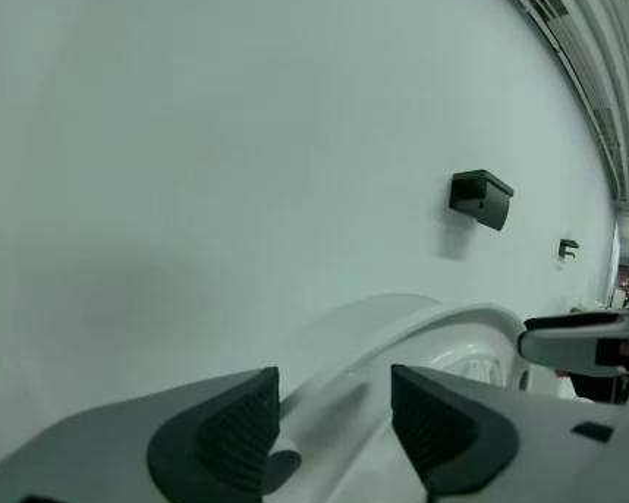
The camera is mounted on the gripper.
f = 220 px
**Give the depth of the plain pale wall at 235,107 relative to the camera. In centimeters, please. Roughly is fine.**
37

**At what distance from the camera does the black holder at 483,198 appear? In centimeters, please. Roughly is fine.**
46

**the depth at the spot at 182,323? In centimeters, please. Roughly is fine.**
40

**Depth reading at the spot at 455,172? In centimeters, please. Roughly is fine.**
54

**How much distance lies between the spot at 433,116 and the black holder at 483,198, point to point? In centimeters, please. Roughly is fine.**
26

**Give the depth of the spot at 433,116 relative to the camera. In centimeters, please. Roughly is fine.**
49

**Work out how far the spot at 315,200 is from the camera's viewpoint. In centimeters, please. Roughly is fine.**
44

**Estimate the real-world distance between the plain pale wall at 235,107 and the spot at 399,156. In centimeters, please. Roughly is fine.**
37

